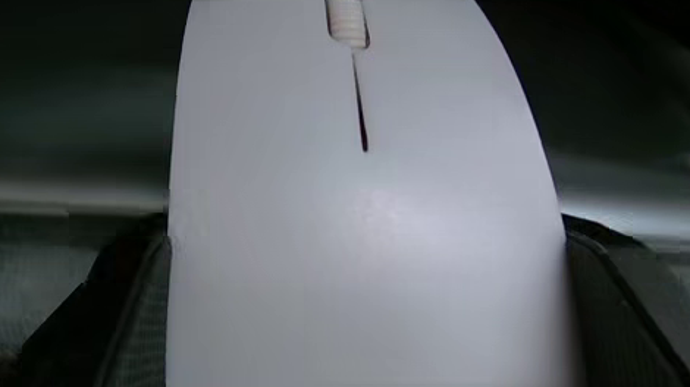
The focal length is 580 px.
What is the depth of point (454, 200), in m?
0.08
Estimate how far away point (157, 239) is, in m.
0.08
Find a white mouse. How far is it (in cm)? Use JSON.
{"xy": [373, 362], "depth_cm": 7.3}
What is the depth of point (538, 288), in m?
0.08
